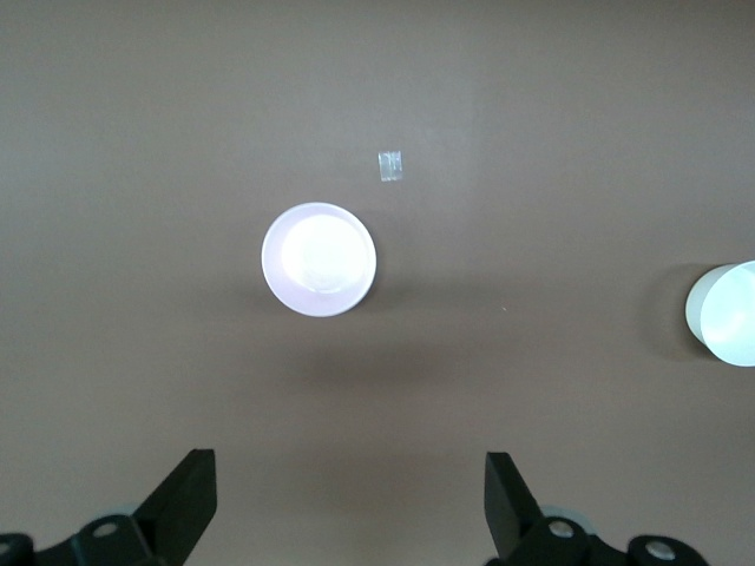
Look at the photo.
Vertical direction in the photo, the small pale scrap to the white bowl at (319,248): down.
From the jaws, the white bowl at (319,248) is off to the left as seen in the photo.
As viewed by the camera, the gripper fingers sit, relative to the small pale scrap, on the left.
